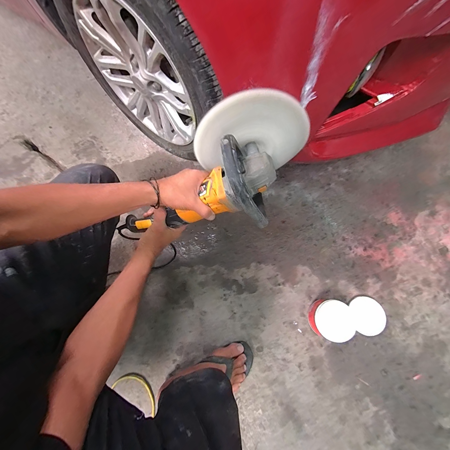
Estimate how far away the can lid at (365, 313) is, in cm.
64.3
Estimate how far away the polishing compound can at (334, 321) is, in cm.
62.1
